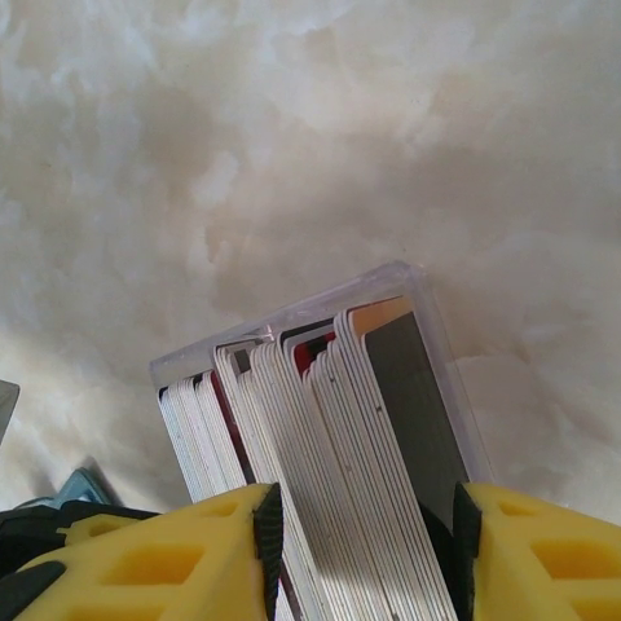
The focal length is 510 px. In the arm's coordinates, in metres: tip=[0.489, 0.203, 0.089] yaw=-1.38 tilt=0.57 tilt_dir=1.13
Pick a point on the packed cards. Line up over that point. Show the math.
Packed cards: pixel (340, 428)
Where the gripper would land: (380, 496)
Error right in the image ≈ -0.009 m
Error up in the image ≈ 0.012 m
Image right, in the arm's axes = (cos(yaw), sin(yaw)) = (cos(-1.38), sin(-1.38)) = (0.190, -0.982)
Image up, in the arm's axes = (-sin(yaw), cos(yaw)) = (0.982, 0.190)
Move = error right * image right + error up * image up = -0.009 * (0.190, -0.982) + 0.012 * (0.982, 0.190) = (0.010, 0.011) m
Goal = tip + move = (0.489, 0.203) + (0.010, 0.011) = (0.499, 0.214) m
Length of the move = sqrt(0.010^2 + 0.011^2) = 0.015 m
Already lined up (within 0.02 m)? 0.015 < 0.02, so yes
